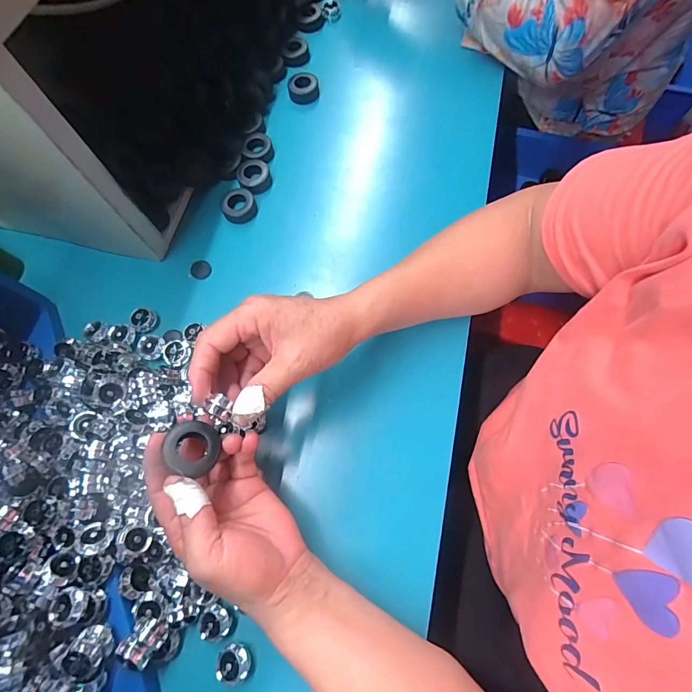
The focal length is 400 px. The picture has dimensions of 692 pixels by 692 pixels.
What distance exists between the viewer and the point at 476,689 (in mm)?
280

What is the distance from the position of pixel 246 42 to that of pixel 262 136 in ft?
0.494

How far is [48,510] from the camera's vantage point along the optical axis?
313 mm

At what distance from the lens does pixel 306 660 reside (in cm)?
25.9

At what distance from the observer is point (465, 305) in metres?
0.349

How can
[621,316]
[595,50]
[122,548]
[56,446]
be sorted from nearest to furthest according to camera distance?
[621,316]
[122,548]
[56,446]
[595,50]

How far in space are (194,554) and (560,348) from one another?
0.295m

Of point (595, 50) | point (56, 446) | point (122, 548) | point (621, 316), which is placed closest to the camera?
point (621, 316)

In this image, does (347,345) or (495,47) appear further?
(495,47)

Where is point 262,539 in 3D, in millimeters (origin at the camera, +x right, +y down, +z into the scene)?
(-57, 133, 273)

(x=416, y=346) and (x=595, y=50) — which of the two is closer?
(x=416, y=346)

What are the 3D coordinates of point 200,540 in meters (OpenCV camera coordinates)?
(-0.091, 0.121, 0.249)

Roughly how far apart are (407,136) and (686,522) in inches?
18.29

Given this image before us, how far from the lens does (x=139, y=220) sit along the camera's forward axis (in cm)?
38.6

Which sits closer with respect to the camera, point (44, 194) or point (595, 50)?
point (44, 194)

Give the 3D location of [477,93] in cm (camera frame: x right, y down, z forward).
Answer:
(17.1, -32.6, 51.6)

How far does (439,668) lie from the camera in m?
0.277

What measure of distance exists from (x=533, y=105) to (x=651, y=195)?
55.9cm

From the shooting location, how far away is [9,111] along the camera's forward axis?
26.4cm

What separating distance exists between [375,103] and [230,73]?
188 millimetres

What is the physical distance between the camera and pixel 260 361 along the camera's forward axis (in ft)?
1.040

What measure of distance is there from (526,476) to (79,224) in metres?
0.482

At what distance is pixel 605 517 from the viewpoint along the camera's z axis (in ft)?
0.735
